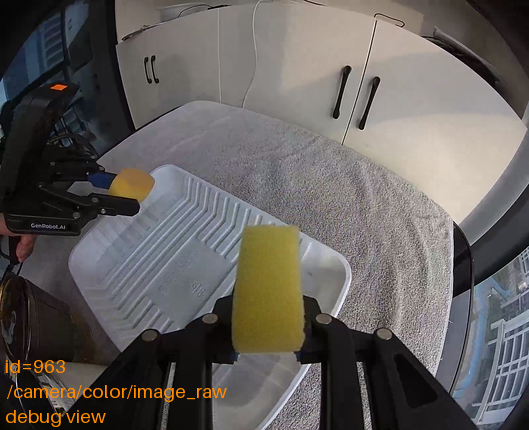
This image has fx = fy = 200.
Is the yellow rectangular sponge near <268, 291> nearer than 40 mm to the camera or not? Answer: no
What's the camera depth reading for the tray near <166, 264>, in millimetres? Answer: approximately 201 mm
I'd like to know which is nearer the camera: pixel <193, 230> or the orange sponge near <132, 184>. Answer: the orange sponge near <132, 184>
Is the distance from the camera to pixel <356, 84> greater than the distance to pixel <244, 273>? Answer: yes
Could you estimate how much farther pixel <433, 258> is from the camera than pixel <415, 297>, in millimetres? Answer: approximately 33 mm
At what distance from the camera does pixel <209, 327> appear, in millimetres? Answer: approximately 73 mm
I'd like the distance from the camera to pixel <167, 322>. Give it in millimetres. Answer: approximately 167 mm
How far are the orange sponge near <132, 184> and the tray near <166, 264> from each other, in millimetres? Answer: approximately 94 mm
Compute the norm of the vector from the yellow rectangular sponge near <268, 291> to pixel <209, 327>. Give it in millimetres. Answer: approximately 30 mm
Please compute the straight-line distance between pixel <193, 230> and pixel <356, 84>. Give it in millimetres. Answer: approximately 407 mm
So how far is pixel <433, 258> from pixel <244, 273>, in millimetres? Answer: approximately 300 mm
